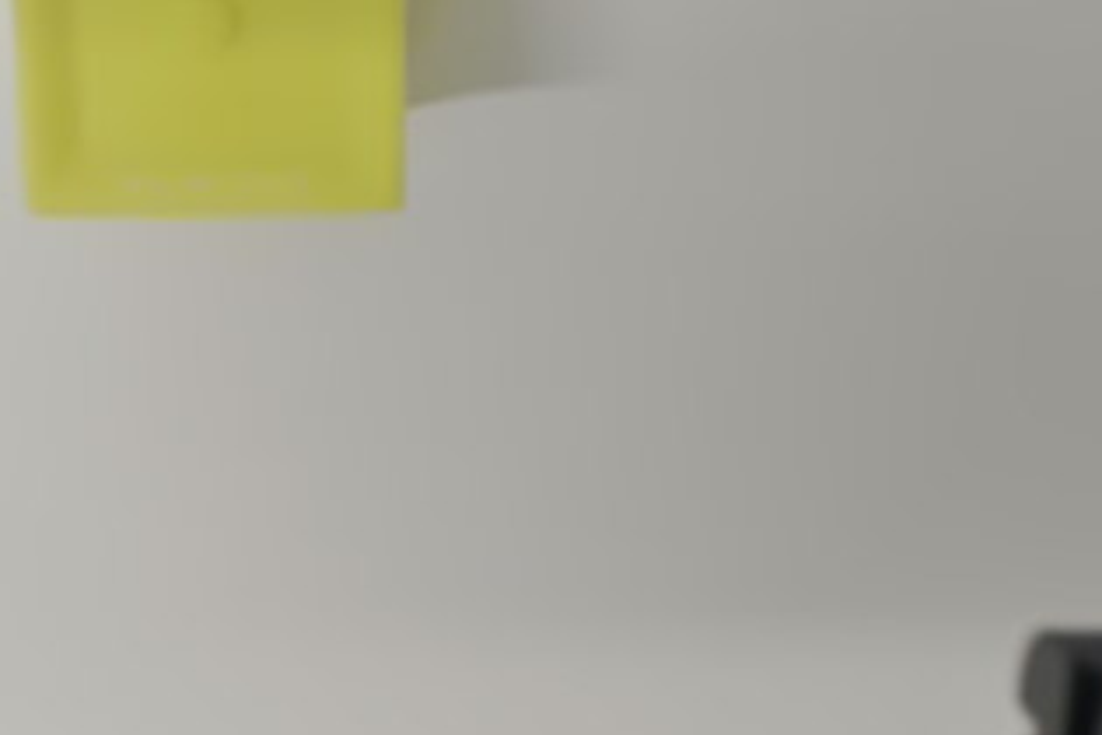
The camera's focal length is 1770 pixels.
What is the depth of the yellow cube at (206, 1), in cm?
23.7
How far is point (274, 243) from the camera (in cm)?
30.4
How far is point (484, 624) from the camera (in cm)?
32.4
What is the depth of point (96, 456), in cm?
31.5
